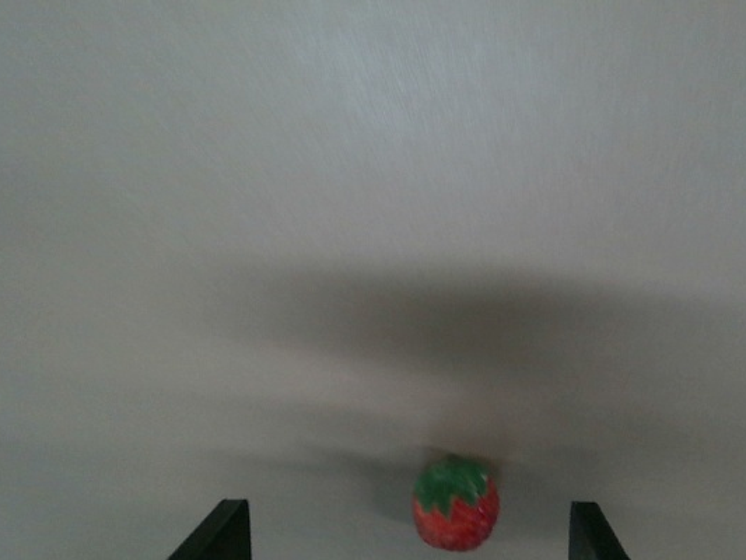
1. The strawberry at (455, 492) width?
Roughly 3.1cm
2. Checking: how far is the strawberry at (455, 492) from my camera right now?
Roughly 19.0cm
